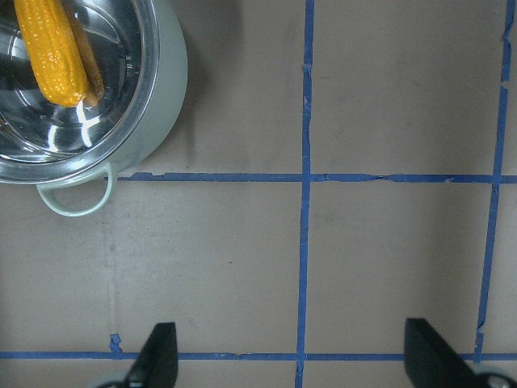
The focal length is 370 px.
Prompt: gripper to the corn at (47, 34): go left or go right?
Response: Left.

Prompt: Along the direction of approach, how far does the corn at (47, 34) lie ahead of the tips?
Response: Looks like 21.8 cm.

